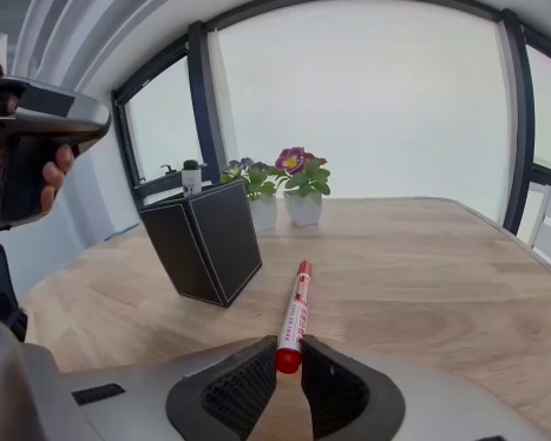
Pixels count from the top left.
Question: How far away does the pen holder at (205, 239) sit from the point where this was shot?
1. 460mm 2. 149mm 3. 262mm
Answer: 2

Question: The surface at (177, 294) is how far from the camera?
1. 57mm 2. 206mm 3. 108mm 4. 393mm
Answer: 2

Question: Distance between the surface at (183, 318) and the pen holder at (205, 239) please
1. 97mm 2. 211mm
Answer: 1

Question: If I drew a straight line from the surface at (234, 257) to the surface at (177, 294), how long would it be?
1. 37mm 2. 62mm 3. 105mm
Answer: 3

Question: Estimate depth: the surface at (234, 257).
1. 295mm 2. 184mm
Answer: 2

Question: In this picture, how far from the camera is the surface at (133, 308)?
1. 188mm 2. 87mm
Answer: 1

